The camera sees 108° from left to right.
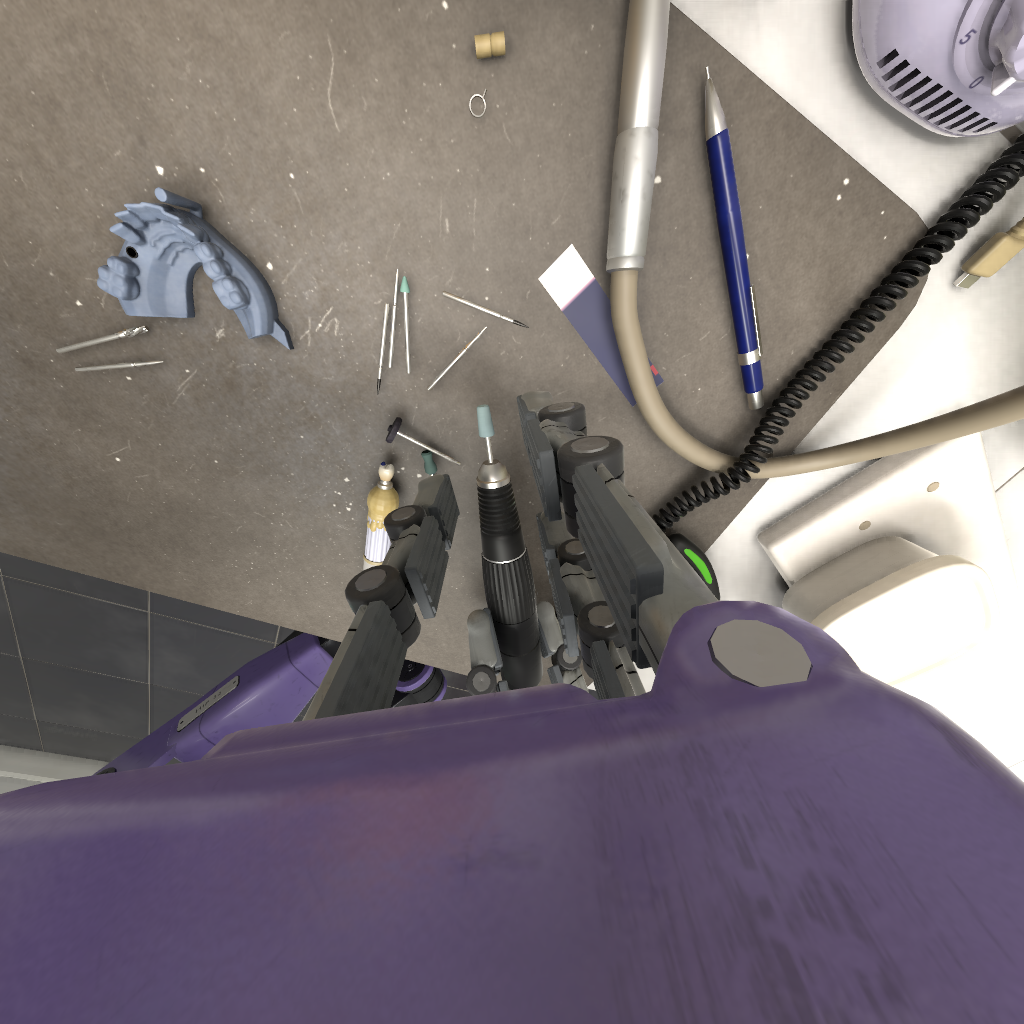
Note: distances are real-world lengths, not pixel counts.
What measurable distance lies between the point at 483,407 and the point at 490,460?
0.077ft

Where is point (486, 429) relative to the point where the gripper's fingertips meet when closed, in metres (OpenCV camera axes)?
(-0.003, -0.033, 0.008)

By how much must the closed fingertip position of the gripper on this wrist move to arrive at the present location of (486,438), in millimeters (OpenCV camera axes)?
(-3, -30, 12)

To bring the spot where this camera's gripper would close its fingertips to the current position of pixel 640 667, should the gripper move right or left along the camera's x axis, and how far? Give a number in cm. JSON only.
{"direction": "right", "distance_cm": 2.7}

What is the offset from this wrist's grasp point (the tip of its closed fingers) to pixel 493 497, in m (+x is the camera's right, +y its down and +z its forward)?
(0.000, -0.005, 0.018)

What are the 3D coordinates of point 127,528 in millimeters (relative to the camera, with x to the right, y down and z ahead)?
(-244, 10, 235)

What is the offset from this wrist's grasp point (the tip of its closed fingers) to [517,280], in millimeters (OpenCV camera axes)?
(11, -110, 31)

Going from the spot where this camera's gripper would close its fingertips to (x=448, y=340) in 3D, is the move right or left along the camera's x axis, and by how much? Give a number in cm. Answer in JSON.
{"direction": "left", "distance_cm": 2.5}

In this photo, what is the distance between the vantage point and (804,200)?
0.17 metres

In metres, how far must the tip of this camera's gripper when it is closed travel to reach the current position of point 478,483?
0.02

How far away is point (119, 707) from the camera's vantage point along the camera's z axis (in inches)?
58.32

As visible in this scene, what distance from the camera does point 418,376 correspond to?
19.7cm

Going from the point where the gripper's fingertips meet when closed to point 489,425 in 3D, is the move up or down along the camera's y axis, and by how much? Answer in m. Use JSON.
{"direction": "up", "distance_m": 0.035}

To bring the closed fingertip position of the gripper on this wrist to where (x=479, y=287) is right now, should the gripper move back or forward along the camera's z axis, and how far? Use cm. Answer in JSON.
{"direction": "forward", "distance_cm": 3.2}

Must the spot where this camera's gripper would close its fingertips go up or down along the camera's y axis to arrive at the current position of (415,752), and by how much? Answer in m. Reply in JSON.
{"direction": "down", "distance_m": 0.021}

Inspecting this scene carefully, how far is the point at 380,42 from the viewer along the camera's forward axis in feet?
0.46

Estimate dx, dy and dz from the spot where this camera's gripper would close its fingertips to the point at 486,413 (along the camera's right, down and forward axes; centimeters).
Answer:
(-0.3, -3.9, 0.5)

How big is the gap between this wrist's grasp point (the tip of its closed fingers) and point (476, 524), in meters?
0.10
